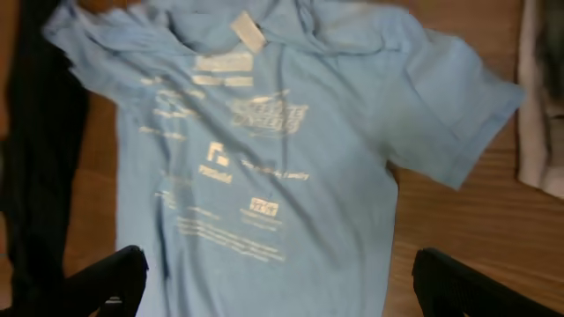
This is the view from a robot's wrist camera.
[request] Measure how far the T-shirt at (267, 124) is from the gripper's fingertips.
[reply] Distance from the claw tips to the T-shirt is estimated at 29.2 cm.
